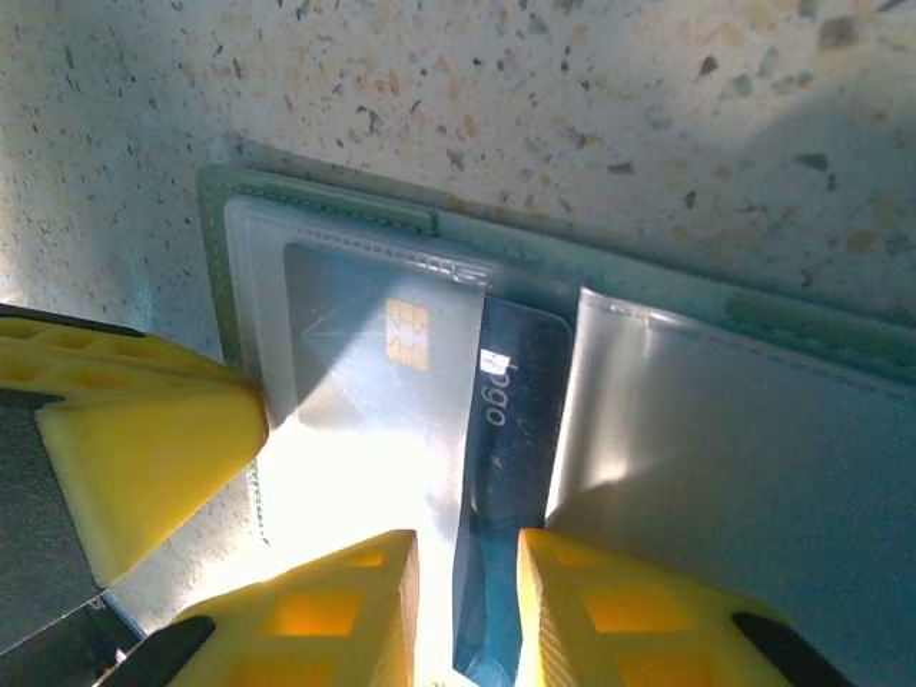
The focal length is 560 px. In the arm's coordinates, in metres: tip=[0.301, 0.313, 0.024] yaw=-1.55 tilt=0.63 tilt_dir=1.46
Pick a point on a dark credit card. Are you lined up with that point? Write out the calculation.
Dark credit card: pixel (510, 417)
Spot straight below the gripper: (492, 533)
Gap right in the picture ~ 0.004 m
Gap up in the picture ~ 0.025 m
Picture right, in the arm's axes = (cos(yaw), sin(yaw)) = (cos(-1.55), sin(-1.55)) = (0.021, -1.000)
Picture up, in the arm's axes = (-sin(yaw), cos(yaw)) = (1.000, 0.021)
Move = gap right * picture right + gap up * picture up = 0.004 * (0.021, -1.000) + 0.025 * (1.000, 0.021) = (0.025, -0.003) m
New position = tip + move = (0.301, 0.313) + (0.025, -0.003) = (0.326, 0.310) m
Distance to move = sqrt(0.025**2 + (-0.003)**2) = 0.025 m
Lined up (within 0.02 m)? 0.025 >= 0.02, so no
